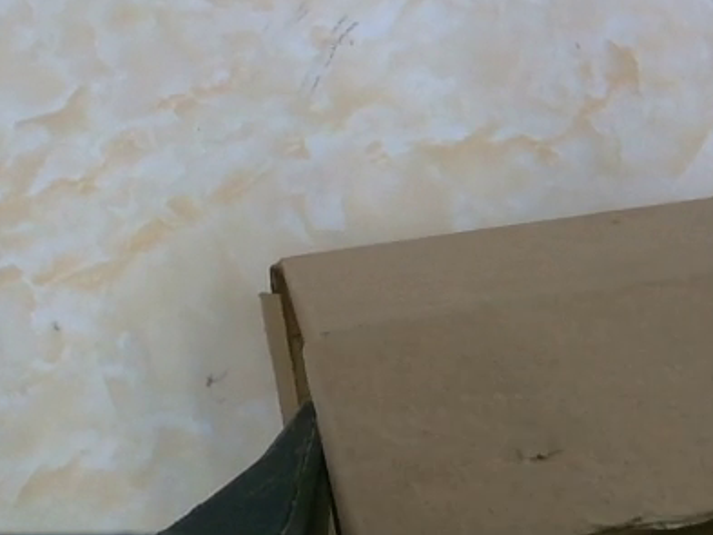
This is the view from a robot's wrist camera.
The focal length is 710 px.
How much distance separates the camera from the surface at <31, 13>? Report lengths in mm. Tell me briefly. 268 millimeters or so.
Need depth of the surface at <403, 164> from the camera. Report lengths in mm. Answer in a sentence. It's 265 millimeters away.
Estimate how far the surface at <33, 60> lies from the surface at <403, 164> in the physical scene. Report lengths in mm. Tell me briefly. roughly 141 millimeters
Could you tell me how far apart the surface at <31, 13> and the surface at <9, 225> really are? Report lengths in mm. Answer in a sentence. I'd say 85 millimeters.
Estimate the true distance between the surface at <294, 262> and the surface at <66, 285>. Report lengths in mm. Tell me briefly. Close to 78 millimeters.
